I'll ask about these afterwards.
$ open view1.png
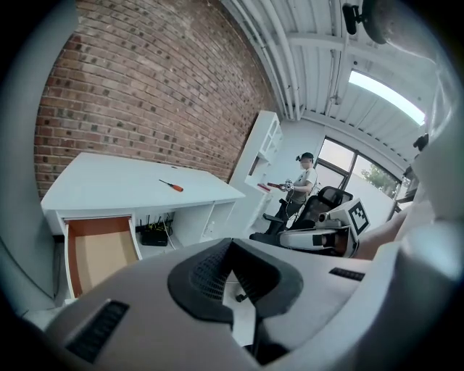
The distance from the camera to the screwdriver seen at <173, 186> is 56 centimeters.
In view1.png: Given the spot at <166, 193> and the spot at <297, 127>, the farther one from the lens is the spot at <297, 127>.
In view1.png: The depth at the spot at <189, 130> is 96 centimeters.
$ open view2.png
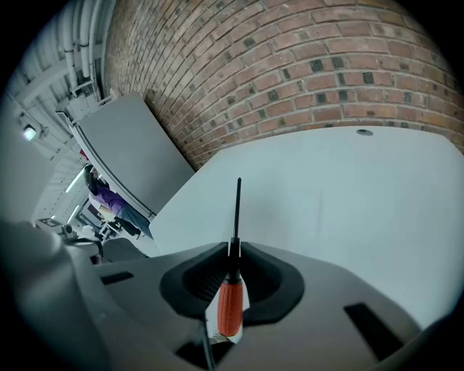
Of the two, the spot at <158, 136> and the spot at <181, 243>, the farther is the spot at <158, 136>.
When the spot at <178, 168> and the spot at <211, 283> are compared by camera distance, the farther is the spot at <178, 168>.
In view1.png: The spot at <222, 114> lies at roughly 115 centimeters from the camera.
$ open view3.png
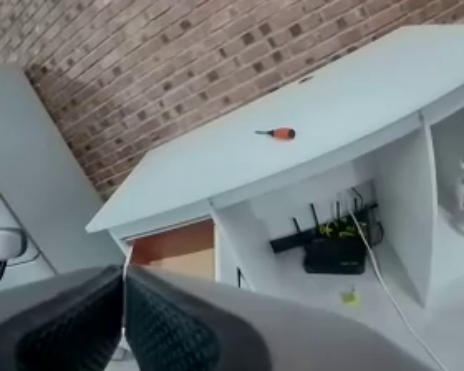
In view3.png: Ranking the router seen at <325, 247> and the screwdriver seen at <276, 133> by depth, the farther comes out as the router.
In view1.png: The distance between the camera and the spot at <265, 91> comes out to 153 centimeters.
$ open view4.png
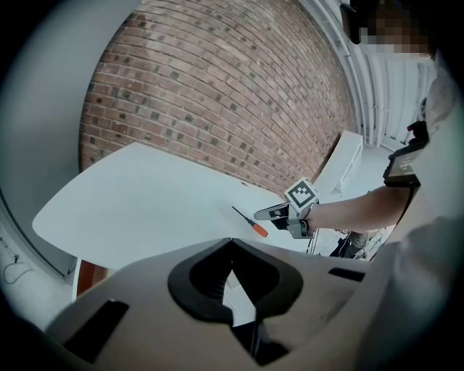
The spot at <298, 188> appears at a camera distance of 25 centimeters.
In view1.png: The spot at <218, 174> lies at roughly 162 centimeters from the camera.
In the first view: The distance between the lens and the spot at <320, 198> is 92 centimeters.
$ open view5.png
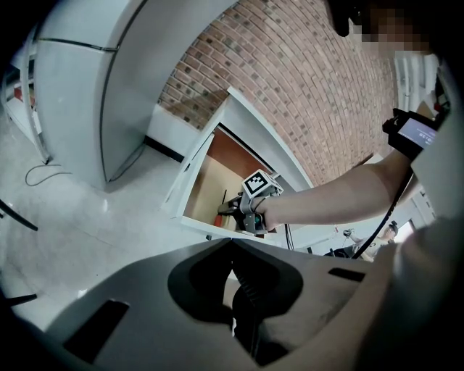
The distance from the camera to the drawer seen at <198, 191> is 35 centimeters.
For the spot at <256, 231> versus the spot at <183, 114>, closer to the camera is the spot at <256, 231>.
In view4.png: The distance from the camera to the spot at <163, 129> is 51 centimeters.
